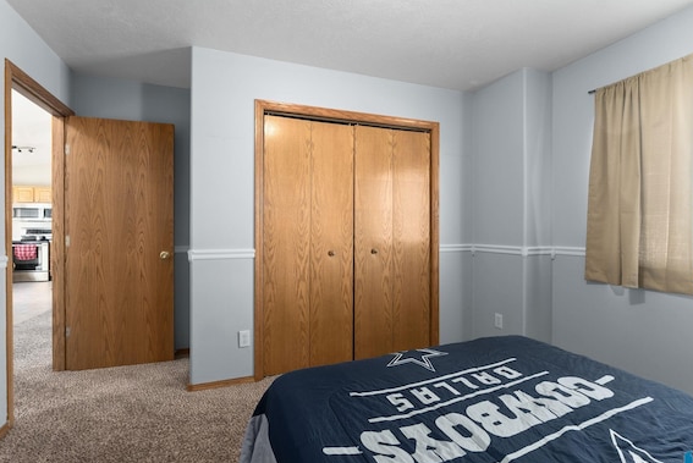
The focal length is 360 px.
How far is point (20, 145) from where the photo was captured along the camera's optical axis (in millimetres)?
5711

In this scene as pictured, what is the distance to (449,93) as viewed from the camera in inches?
141

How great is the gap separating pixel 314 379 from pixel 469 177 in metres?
2.83

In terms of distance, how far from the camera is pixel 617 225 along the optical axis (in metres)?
2.64

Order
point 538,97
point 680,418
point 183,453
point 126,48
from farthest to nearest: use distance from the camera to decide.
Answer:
point 538,97
point 126,48
point 183,453
point 680,418

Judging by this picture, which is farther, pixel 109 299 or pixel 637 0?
pixel 109 299

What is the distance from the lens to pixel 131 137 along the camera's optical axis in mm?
3094

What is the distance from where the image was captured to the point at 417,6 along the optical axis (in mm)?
2239

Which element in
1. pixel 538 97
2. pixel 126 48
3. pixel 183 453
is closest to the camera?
pixel 183 453

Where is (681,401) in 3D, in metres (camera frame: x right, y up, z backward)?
(1.14, -0.58, -1.27)

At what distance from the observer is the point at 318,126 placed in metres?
3.07

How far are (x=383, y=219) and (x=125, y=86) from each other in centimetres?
265

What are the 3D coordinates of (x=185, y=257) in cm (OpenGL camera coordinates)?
(-156, -25, -343)

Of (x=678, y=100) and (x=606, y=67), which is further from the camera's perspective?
(x=606, y=67)

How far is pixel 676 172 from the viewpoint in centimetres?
233

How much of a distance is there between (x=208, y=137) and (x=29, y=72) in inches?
46.3

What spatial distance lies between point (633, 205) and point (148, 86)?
160 inches

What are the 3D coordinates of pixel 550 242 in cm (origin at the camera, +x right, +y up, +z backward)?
(174, -10, -317)

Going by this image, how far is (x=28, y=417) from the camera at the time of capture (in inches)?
83.8

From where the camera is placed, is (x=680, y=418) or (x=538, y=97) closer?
(x=680, y=418)

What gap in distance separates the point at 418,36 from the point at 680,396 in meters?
2.41

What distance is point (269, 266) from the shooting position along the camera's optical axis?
9.43 feet

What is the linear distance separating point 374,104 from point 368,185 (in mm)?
716
